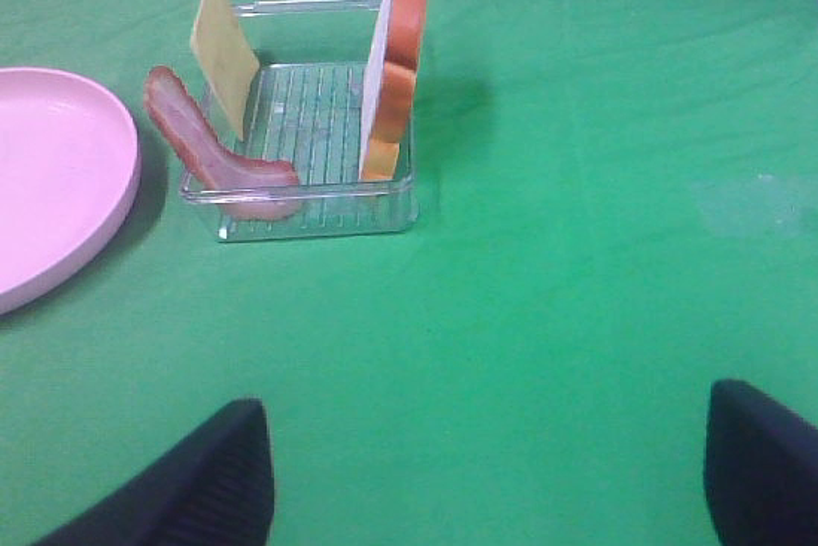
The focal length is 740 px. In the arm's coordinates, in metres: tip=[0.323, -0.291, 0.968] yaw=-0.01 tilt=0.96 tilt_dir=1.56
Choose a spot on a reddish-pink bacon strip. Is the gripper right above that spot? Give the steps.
Reddish-pink bacon strip: pixel (176, 117)
Spot straight below the gripper: below the image
Gap right in the image: about -0.162 m
Gap up in the image: about 0.258 m
Image right, in the arm's axes = (cos(yaw), sin(yaw)) = (cos(-0.01), sin(-0.01)) = (1.000, -0.010)
Image up, in the arm's axes = (-sin(yaw), cos(yaw)) = (0.010, 1.000)
Move = gap right * image right + gap up * image up = -0.162 * (1.000, -0.010) + 0.258 * (0.010, 1.000) = (-0.159, 0.260) m
Goal = tip + move = (0.323, -0.291) + (-0.159, 0.260) = (0.164, -0.031) m
Length of the move = sqrt((-0.159)^2 + 0.260^2) = 0.305 m
Lined up (within 0.02 m)? 0.305 >= 0.02, so no
